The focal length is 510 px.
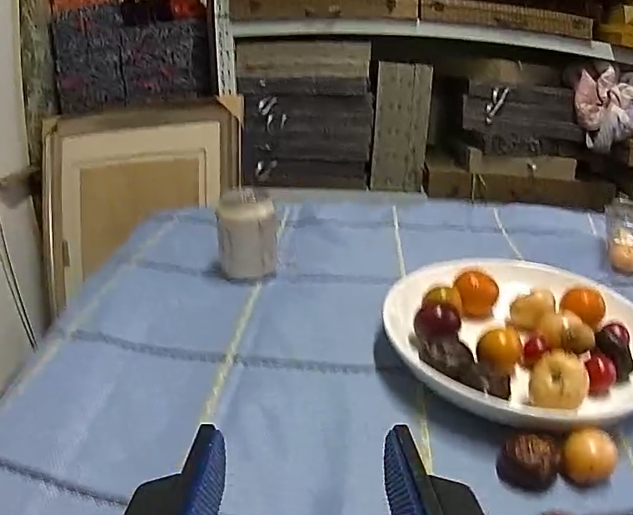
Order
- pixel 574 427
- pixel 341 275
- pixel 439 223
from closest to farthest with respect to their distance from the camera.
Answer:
pixel 574 427, pixel 341 275, pixel 439 223

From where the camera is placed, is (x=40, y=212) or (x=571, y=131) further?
(x=40, y=212)

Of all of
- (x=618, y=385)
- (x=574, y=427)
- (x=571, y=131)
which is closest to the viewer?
(x=574, y=427)

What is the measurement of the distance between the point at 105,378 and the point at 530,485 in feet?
1.081

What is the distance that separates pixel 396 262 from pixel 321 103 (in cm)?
98.3

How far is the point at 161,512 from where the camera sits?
82 millimetres

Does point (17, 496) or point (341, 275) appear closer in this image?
point (17, 496)

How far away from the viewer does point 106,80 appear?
150.7 centimetres

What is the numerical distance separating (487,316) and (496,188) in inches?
43.01

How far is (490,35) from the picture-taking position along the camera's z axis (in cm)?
131.5

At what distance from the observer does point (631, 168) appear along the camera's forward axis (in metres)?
1.350

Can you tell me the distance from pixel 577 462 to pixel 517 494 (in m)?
0.045

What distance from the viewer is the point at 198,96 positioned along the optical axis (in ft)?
4.969

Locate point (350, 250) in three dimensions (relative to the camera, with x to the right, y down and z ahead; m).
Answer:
(0.042, -0.009, 0.631)

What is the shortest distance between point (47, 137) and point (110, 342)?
128.3 cm

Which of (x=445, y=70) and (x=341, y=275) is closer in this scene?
(x=341, y=275)

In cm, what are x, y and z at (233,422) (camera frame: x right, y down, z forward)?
(-5.9, 11.8, 35.0)

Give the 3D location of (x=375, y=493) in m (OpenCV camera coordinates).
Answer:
(0.037, 0.144, 0.289)

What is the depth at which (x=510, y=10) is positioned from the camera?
4.197 ft

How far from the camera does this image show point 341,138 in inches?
59.12

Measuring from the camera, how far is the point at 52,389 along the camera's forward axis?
363 mm

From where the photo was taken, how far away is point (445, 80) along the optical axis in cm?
148.0

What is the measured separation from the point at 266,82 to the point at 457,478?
1.350m
